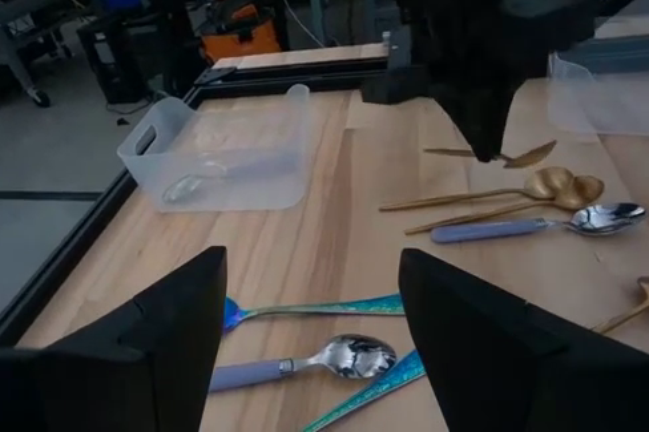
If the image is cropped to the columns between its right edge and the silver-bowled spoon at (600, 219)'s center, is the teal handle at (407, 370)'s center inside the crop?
no
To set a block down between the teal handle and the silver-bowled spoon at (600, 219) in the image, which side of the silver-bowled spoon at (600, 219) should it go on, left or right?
left
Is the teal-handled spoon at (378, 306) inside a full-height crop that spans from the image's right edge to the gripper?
yes
